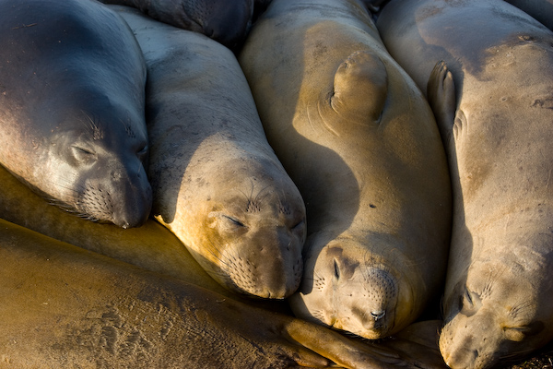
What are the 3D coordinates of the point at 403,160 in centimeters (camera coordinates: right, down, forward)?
(76, -15, 339)

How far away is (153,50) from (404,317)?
2497mm

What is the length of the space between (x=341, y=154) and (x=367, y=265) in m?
0.81

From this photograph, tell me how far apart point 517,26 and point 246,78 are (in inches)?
80.9

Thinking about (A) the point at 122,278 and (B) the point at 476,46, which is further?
(B) the point at 476,46

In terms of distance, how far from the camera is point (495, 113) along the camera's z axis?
3.47m

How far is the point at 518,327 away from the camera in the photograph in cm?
265

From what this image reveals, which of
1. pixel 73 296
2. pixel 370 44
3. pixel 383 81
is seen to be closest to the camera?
pixel 73 296

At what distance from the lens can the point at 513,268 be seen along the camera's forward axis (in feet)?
8.95

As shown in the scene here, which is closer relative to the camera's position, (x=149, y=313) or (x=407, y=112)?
(x=149, y=313)

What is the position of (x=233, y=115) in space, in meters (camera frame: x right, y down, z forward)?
(-0.26, -0.42, 3.44)

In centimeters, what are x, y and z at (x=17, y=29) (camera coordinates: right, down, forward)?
(-135, -81, 296)

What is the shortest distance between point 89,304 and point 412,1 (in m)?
3.80

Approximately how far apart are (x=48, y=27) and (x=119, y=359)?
1782mm

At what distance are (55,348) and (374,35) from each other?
11.4 ft

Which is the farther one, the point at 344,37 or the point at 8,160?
the point at 344,37

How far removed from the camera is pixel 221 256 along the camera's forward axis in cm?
282

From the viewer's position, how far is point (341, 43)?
13.4ft

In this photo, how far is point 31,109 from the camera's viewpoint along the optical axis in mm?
2785

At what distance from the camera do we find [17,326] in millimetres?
2395

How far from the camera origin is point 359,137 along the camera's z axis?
3414 mm

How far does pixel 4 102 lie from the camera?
2809mm

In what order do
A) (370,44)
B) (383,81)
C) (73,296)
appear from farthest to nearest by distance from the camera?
1. (370,44)
2. (383,81)
3. (73,296)
